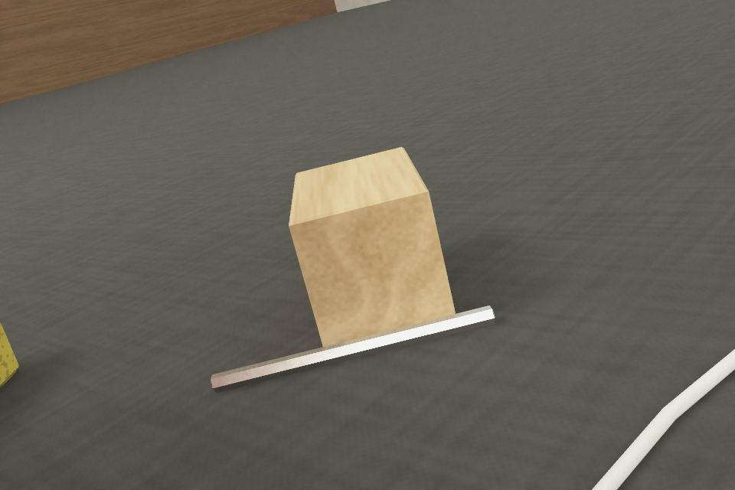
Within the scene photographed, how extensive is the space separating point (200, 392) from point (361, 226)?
6.7cm

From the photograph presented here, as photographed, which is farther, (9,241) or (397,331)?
(9,241)

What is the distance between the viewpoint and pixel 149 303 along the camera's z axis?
0.306 meters

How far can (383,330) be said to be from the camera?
22.1 cm

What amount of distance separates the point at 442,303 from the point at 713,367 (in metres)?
0.077

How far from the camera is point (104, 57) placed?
3502 millimetres

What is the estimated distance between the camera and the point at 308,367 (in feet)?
0.709

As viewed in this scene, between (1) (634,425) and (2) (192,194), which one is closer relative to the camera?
(1) (634,425)

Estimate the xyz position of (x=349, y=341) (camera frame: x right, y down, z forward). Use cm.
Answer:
(-0.5, 2.7, 21.8)

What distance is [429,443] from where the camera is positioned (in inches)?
6.67

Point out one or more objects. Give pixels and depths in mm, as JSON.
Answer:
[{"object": "block", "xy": [368, 246], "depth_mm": 213}]

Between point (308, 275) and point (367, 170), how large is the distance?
0.049m

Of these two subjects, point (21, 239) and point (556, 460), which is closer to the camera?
point (556, 460)

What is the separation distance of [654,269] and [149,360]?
16.1cm

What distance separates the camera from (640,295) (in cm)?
21.2

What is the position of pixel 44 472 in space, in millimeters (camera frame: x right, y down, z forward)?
(-83, 59, 198)

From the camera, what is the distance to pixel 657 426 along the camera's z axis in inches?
5.96

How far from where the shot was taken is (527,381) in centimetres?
18.4
